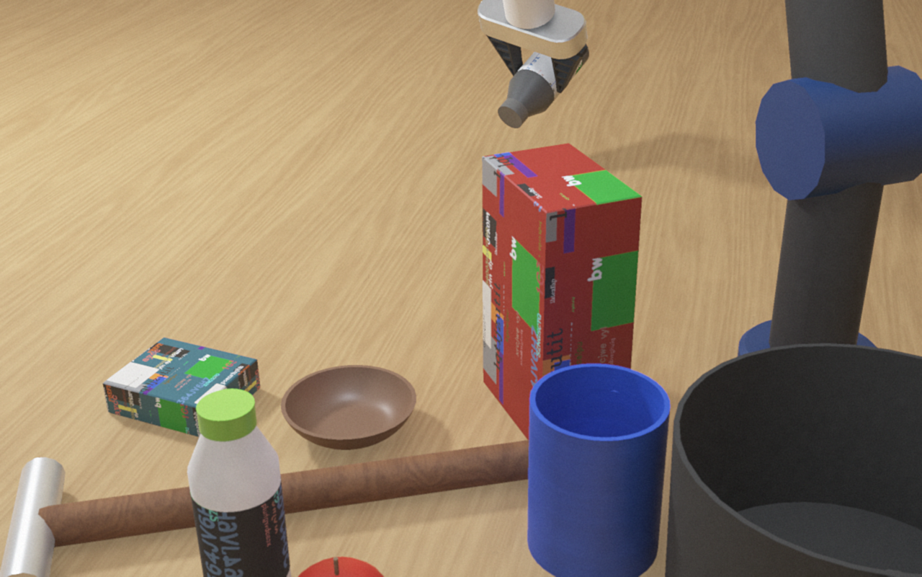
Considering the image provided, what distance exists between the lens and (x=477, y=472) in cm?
71.7

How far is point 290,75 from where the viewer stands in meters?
1.537

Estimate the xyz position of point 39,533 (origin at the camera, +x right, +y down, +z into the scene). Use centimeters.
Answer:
(-24.5, 14.2, 66.0)

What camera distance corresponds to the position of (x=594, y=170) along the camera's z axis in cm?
73.4

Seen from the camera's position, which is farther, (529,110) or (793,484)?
(529,110)

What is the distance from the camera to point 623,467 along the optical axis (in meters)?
0.611

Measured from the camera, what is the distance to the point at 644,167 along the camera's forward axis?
1.221m

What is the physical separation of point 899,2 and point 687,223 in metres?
0.991

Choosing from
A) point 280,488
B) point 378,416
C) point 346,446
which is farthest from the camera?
point 378,416

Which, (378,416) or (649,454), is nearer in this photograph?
(649,454)

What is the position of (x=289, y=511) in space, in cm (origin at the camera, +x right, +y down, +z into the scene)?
(-10.6, 13.7, 70.0)

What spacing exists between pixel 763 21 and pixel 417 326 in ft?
3.502

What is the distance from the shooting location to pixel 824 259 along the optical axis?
749 millimetres

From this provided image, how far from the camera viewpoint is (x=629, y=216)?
2.296 feet

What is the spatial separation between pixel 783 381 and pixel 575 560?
16.1 centimetres

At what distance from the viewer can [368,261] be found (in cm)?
102.7

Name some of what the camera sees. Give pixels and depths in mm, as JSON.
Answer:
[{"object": "bowl", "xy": [348, 406], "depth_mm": 810}]

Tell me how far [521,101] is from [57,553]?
682 millimetres
